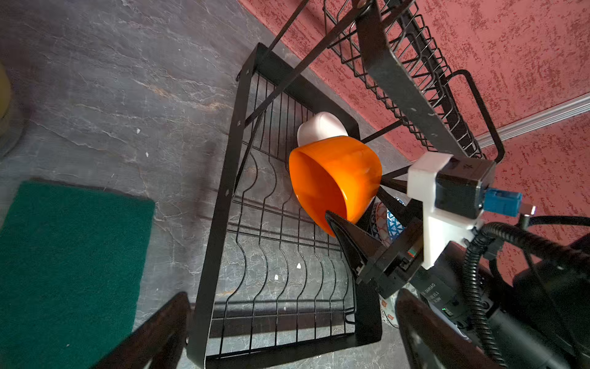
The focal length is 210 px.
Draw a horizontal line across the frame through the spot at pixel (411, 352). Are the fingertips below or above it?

above

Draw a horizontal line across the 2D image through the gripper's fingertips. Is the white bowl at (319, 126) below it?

no

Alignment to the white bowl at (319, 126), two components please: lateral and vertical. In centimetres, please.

5.1 right and 0.7 up

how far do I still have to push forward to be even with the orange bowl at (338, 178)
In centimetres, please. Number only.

12.9

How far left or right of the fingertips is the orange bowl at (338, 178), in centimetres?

4.9 right

